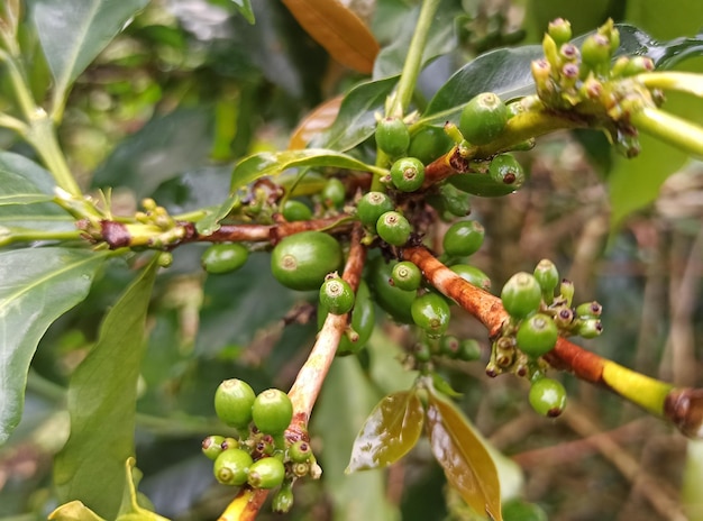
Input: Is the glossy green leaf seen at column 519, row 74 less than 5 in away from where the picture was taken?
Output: nope
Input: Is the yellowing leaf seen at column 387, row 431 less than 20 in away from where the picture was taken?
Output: yep
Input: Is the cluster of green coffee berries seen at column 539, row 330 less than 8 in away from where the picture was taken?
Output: yep
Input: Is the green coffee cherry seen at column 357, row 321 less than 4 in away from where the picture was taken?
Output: nope
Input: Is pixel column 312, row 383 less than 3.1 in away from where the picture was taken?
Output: nope
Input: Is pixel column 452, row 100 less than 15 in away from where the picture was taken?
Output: yep
